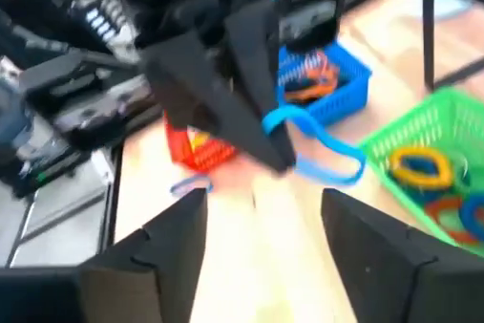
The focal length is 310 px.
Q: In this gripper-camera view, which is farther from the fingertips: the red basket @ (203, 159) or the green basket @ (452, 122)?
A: the red basket
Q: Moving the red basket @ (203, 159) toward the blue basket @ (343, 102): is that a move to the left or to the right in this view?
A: right
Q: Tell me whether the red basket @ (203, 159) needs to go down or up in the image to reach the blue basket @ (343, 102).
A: up
